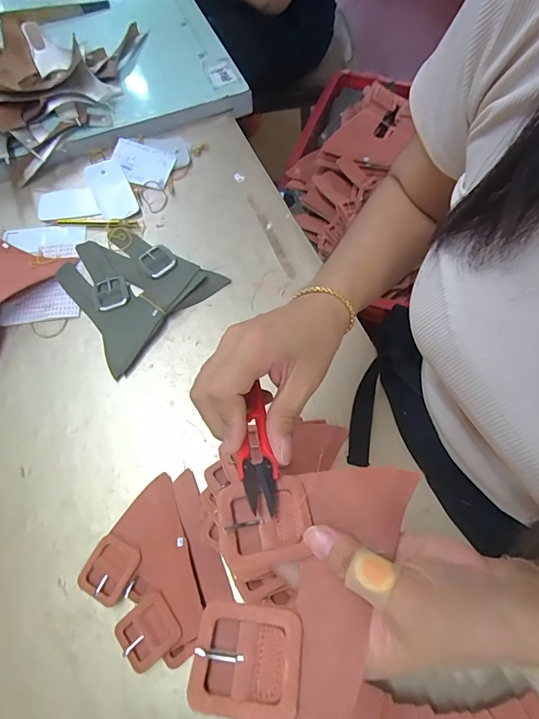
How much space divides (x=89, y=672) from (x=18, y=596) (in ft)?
0.33

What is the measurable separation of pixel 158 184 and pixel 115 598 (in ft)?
1.69

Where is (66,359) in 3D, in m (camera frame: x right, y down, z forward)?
(-0.242, 0.000, 0.488)

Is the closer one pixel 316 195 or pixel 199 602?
pixel 199 602

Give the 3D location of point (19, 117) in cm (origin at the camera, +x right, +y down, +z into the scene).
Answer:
(-35.4, -34.4, 58.1)

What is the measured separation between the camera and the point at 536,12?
18.5 cm

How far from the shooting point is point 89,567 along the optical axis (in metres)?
0.39

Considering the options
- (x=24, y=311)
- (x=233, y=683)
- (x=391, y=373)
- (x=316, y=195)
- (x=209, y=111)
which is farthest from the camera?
(x=316, y=195)

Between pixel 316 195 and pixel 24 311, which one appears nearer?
pixel 24 311

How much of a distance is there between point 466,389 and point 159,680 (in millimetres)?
361

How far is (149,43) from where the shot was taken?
69.0cm

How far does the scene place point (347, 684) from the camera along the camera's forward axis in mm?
195

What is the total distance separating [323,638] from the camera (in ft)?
0.68

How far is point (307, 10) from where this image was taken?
0.82 meters

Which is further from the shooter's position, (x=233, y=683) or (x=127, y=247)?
(x=127, y=247)

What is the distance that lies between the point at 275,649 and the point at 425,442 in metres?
0.27

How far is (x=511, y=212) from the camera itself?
20.0 cm

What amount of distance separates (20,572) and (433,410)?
0.43 m

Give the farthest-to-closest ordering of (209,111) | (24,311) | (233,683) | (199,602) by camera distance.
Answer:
(209,111) → (24,311) → (199,602) → (233,683)

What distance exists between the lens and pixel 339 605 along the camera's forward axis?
0.22m

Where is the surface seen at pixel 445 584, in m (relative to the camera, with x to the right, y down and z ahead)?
(0.087, 0.111, 0.203)

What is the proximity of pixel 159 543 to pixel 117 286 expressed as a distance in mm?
306

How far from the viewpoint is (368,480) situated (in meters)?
0.26
